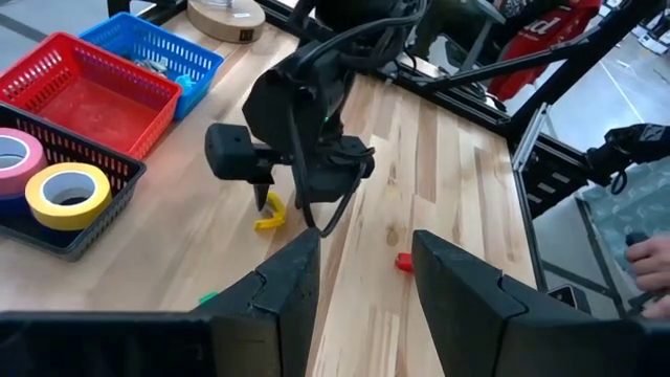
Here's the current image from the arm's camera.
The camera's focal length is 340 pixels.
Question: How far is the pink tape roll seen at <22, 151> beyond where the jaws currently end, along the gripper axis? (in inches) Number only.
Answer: 8.3

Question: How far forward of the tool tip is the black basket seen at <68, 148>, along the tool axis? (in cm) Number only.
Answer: 23.7

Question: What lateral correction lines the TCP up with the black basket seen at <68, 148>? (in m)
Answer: 0.284 left

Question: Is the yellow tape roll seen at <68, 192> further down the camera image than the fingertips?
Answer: no

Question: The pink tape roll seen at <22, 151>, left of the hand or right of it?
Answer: left

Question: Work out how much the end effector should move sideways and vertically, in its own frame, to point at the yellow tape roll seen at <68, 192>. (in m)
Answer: 0.264 left / 0.053 down

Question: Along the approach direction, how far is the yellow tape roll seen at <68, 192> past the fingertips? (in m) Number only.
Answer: 0.199

